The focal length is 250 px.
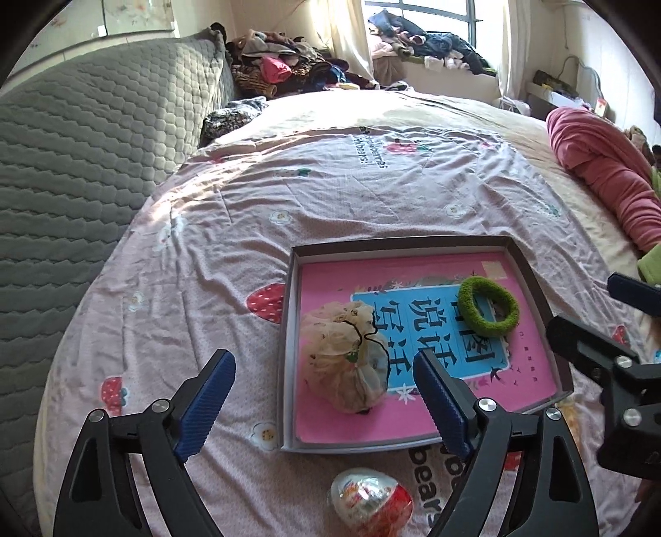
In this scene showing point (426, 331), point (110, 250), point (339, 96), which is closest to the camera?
point (426, 331)

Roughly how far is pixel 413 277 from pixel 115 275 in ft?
1.588

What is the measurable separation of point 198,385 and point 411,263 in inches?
11.18

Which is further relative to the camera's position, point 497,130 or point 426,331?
point 497,130

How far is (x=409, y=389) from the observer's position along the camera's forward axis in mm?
223

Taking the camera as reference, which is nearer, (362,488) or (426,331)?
(362,488)

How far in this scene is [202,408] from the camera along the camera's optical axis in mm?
80

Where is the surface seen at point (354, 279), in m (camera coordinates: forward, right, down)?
(0.309, 0.034, -0.005)

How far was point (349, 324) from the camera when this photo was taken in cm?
22.3

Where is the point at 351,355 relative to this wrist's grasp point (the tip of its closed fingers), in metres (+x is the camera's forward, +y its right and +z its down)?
(0.083, 0.021, 0.028)

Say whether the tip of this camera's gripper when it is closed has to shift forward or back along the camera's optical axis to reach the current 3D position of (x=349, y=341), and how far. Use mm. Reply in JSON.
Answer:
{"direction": "forward", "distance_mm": 86}

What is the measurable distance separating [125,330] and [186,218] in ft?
0.790

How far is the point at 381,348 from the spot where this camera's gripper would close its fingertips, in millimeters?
106

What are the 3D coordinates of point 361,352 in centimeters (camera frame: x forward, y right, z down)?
(21.6, 3.0, 6.0)

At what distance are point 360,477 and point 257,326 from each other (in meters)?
0.196

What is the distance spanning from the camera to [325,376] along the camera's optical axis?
0.207 meters

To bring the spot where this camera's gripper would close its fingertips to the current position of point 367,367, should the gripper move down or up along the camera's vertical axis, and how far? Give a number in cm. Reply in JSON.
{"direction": "down", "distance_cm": 3.9}

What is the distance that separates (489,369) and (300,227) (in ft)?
1.022

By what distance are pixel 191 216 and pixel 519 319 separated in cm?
55.4

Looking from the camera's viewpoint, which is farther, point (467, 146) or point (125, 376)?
point (467, 146)

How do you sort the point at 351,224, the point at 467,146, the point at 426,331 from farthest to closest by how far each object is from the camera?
the point at 467,146 > the point at 351,224 > the point at 426,331

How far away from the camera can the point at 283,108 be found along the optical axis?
0.955 meters

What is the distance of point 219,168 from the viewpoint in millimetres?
538

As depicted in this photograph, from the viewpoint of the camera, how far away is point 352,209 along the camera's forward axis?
0.382 m

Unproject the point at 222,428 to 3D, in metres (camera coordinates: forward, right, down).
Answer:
(0.212, -0.105, 0.146)

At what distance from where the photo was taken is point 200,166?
0.564 m

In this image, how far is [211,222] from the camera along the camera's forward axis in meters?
0.407
